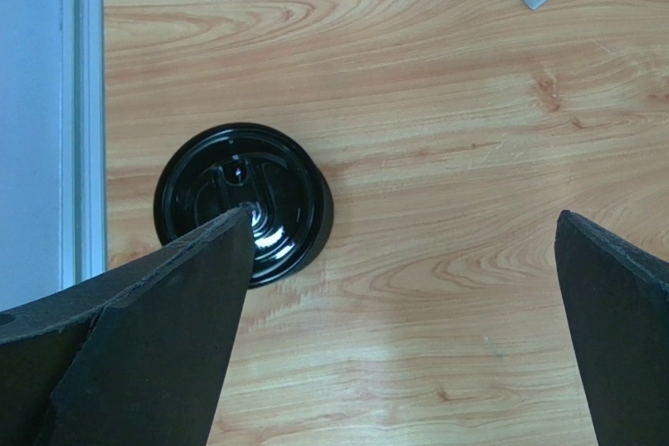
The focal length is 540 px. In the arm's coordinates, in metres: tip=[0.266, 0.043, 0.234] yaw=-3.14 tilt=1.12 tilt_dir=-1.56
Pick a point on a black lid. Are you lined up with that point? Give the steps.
Black lid: pixel (241, 165)
Going straight down, the gripper lands at: (411, 266)
Error right in the image ≈ -0.095 m
Error up in the image ≈ 0.051 m
Image right, in the arm's axes = (cos(yaw), sin(yaw)) = (cos(-3.14), sin(-3.14)) = (-1.000, -0.002)
Image up, in the arm's axes = (-sin(yaw), cos(yaw)) = (0.002, -1.000)
Move = error right × image right + error up × image up = -0.095 × (-1.000, -0.002) + 0.051 × (0.002, -1.000) = (0.095, -0.051) m
New position = tip + move = (0.266, 0.043) + (0.095, -0.051) = (0.361, -0.008) m
Length of the move = √(0.095² + (-0.051)²) = 0.108 m
Lined up (within 0.02 m)? 0.108 ≥ 0.02, so no
